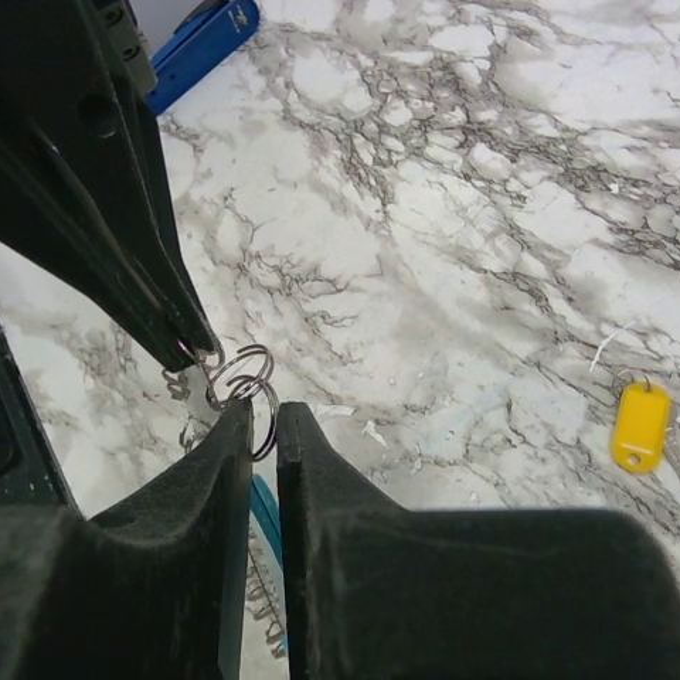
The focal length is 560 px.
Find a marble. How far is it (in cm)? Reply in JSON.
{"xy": [437, 194], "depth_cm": 39.4}
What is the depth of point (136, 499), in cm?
8.2
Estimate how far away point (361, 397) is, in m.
0.34
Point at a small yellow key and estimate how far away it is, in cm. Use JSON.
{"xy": [645, 411], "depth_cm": 28.1}
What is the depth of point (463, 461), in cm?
30.1
